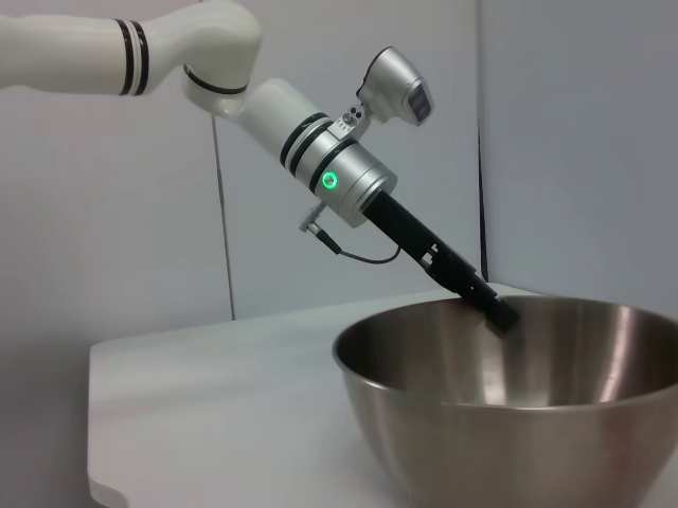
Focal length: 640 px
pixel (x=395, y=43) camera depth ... 95.2 cm
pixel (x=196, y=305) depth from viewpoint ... 88.6 cm
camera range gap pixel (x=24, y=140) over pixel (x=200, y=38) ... 27.8 cm
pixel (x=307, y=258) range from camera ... 93.8 cm
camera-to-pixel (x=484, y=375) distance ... 51.2 cm
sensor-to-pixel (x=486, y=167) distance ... 102.4 cm
